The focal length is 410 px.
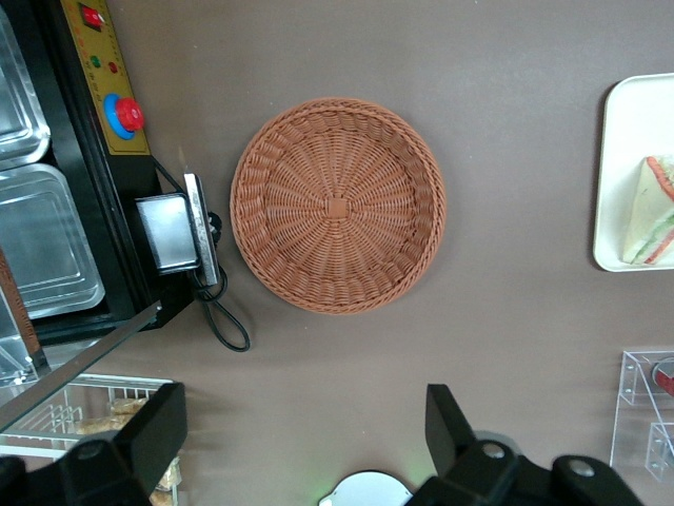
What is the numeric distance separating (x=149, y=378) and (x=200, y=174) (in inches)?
14.40

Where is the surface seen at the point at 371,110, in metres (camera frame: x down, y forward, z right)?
(-0.186, 0.512, 0.039)

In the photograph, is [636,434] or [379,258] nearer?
[379,258]

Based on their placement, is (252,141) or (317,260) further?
(317,260)

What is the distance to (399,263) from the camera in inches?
23.15

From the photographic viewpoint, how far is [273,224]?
1.978 ft

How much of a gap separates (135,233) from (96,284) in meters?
0.09

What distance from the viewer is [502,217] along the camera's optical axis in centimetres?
59.2

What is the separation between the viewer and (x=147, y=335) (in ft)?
2.23

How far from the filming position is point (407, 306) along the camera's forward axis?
635mm

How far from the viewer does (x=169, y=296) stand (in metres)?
0.57

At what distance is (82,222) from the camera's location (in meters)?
0.49

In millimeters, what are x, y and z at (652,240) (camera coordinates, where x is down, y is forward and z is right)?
(-24, 552, 425)

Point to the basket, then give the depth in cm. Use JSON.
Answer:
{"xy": [337, 206], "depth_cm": 58.7}

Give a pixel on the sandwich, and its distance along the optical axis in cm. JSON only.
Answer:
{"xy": [648, 211], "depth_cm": 53.8}

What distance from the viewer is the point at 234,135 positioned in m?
0.59

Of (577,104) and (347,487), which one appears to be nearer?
(577,104)

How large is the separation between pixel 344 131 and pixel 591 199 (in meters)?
0.36
